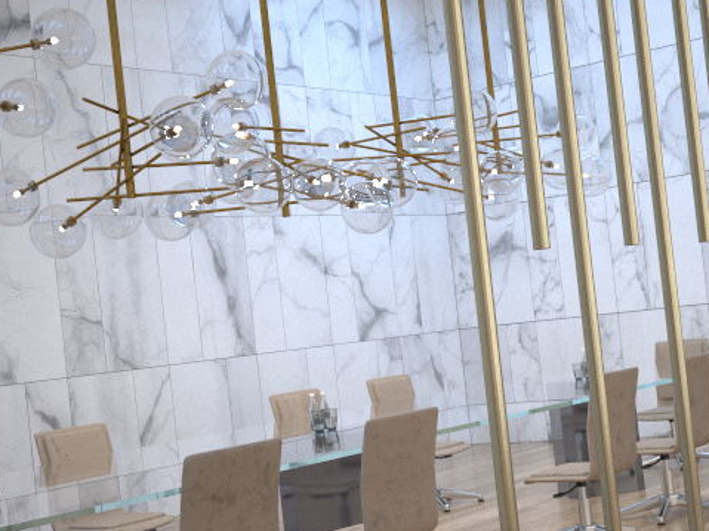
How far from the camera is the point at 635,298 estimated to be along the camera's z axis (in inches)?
500

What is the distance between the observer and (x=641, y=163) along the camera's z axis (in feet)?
41.3

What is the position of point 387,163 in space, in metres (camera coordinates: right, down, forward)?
(0.18, -0.56, 7.24)

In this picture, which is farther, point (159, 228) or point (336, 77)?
point (336, 77)

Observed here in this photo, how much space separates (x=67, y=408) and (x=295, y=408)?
219 cm

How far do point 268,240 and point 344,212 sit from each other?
535cm

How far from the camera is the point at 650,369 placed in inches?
383

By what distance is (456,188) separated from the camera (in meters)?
8.57

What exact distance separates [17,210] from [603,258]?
755cm

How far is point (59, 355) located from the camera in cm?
1043

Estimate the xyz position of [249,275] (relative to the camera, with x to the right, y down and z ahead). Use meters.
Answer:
(-0.93, 0.09, 11.99)

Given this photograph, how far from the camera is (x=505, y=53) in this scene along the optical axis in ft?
44.8

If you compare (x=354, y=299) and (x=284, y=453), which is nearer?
(x=284, y=453)

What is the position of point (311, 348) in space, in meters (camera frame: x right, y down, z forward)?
(-0.39, 0.78, 12.47)

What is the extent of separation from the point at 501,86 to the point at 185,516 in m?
9.47

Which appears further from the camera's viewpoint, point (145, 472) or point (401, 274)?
point (401, 274)

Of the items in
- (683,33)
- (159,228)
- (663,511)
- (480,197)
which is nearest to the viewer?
(480,197)

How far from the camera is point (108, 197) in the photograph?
6.65 meters

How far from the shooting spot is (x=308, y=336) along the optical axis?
1245 cm

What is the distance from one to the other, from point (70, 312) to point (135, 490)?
5.31 m

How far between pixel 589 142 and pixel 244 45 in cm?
425

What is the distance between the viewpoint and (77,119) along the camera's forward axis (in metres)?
10.8

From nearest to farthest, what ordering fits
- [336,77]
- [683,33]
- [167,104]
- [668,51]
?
1. [683,33]
2. [167,104]
3. [668,51]
4. [336,77]
